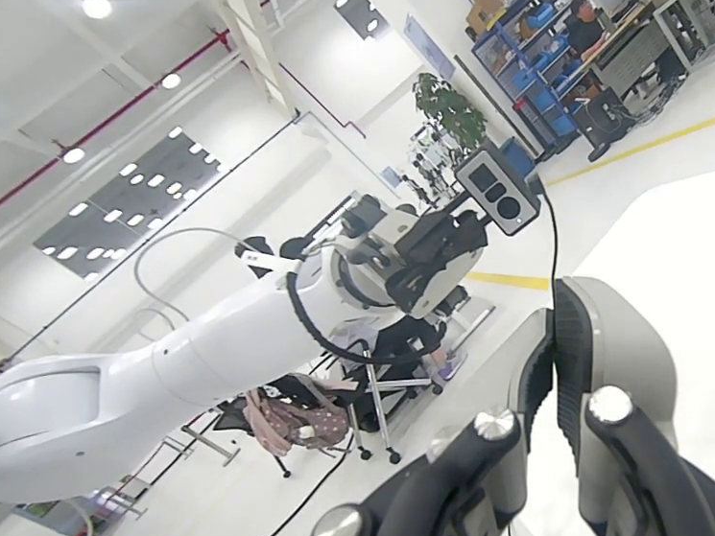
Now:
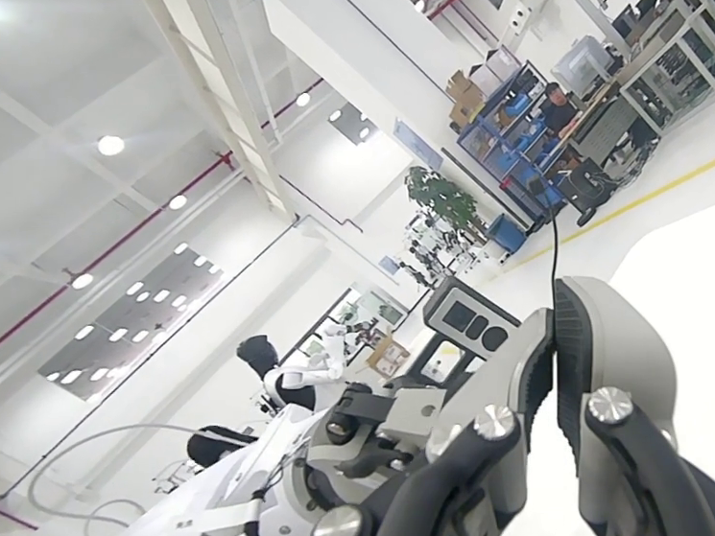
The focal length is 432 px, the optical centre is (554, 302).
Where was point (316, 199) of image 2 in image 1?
[317, 95]
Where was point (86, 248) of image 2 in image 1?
[76, 121]
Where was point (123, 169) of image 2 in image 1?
[112, 36]
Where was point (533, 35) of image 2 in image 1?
out of view
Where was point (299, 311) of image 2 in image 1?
[297, 214]
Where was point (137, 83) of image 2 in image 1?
out of view
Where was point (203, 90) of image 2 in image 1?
out of view
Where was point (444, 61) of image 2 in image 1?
out of view
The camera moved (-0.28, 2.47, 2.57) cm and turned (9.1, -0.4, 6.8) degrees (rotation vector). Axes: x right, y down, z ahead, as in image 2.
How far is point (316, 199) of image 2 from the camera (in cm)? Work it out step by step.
Match in image 1: (317, 95)
Lens distortion: small
Corrected for the turn = (317, 95) rotated by (-9.1, 0.4, -6.8) degrees = (316, 201)
Disparity in y = 201 − 199 = 2 px, too small to triangulate
Depth ≈ 640.4 cm
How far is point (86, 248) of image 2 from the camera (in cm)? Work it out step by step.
Match in image 1: (76, 121)
Lens distortion: small
Corrected for the turn = (76, 121) rotated by (-9.1, 0.4, -6.8) degrees = (89, 252)
Disparity in y = 252 − 248 = 4 px, too small to triangulate
Depth ≈ 542.6 cm
